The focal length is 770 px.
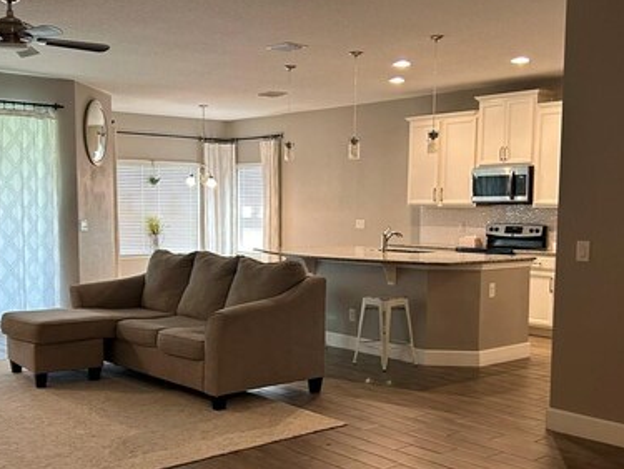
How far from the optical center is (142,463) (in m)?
3.84

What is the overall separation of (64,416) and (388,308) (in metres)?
2.74

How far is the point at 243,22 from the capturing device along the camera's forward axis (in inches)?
222

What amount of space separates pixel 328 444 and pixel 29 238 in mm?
4974

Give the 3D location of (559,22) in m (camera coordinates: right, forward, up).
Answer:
(1.77, 5.62, 1.51)

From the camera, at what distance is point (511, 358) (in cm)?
670

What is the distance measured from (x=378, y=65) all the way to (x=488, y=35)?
1.50 m

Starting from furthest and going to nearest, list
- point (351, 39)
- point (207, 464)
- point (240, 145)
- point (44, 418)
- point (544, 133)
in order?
point (240, 145), point (544, 133), point (351, 39), point (44, 418), point (207, 464)

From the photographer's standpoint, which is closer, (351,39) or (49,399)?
(49,399)

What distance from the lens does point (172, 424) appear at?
452 cm

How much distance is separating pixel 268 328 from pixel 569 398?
1.93 m

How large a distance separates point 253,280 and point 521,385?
7.12 ft

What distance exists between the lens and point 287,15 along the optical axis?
5437mm

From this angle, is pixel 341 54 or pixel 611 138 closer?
pixel 611 138

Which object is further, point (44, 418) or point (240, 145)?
point (240, 145)

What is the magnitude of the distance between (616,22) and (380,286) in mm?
3160

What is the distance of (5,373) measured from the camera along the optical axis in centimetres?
589

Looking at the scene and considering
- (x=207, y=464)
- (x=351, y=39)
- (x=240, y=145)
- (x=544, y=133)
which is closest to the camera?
(x=207, y=464)

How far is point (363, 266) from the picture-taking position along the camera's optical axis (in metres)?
6.97

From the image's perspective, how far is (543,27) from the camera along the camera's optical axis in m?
5.78

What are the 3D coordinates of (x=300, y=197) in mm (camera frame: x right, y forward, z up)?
(-169, 11018, 527)

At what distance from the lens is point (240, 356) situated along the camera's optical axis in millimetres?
4923

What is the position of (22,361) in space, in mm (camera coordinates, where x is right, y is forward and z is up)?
(-2151, 5606, -946)
